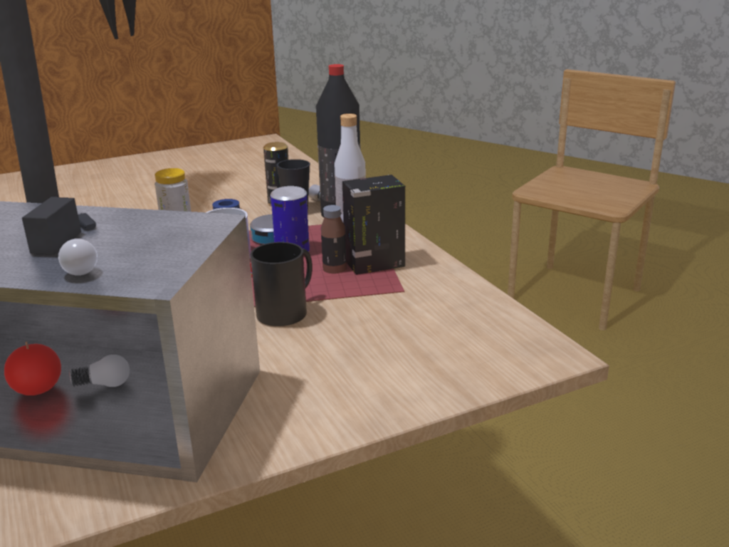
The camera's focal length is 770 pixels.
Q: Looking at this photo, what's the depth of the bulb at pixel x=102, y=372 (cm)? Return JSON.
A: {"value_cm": 101.3}
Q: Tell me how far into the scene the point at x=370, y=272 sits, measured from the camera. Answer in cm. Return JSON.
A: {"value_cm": 137.1}
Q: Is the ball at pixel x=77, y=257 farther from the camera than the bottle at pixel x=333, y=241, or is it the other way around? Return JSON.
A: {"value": "bottle"}
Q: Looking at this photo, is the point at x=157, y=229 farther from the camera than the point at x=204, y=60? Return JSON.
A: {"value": false}
